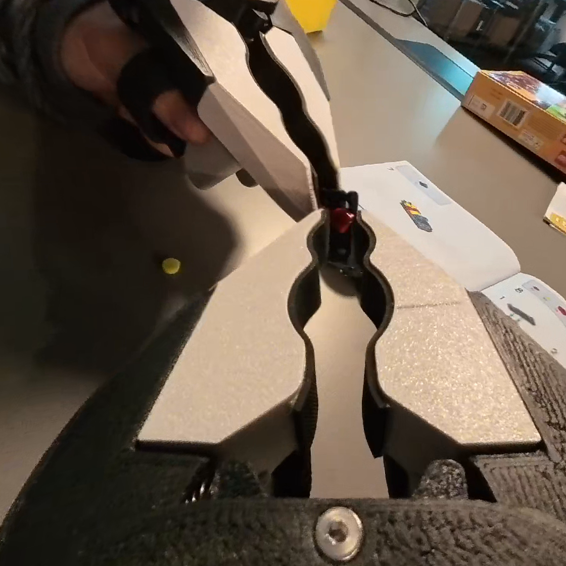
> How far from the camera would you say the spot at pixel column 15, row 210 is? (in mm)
Looks like 205mm.
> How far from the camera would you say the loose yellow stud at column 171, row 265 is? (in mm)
Looks like 203mm.
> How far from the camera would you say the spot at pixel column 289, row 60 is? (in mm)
Looks like 178mm.
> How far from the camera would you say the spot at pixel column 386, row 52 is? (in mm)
Looks like 513mm.
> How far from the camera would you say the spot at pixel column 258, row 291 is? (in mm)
Looks like 99mm.
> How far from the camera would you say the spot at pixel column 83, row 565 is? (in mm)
Looks like 55mm.
